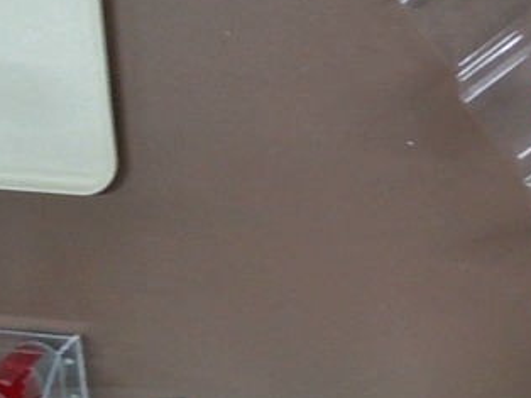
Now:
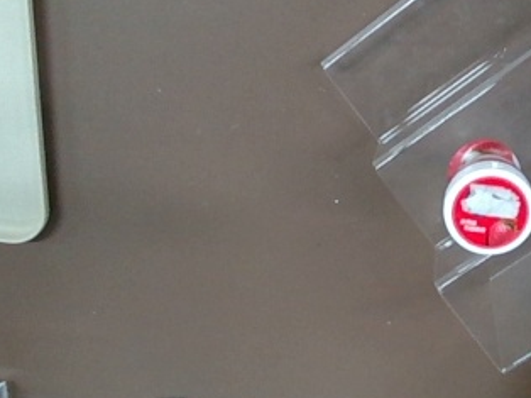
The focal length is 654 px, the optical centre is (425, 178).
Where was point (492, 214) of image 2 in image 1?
out of view
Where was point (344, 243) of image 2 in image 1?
[418, 185]
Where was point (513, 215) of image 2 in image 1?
out of view
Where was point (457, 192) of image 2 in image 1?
out of view
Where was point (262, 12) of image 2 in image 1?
out of view
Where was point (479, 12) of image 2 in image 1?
out of view
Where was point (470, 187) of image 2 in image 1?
out of view
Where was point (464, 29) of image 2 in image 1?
out of view
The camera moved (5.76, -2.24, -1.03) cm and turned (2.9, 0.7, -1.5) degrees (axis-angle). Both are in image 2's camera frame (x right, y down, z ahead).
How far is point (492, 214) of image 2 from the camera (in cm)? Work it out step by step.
Same point in image 1: out of view, so can't triangulate
Estimated depth ≈ 38.3 cm
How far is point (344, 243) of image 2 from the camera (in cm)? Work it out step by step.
Same point in image 1: (418, 185)
Lens distortion: small
With the camera's turn undone = (418, 185) rotated by (-2.9, -0.7, 1.5) degrees = (409, 218)
Parallax in x = 409 − 344 = 65 px
Pixels from centre = 409 − 425 = -16 px
Depth = (focal length × move right − pixels from centre × move ahead) ÷ parallax = (654 × 5.76 − (-16) × (-1.03)) ÷ 65 = (3767.04 − 16.48) ÷ 65 = 3750.56 ÷ 65 = 57.7 cm
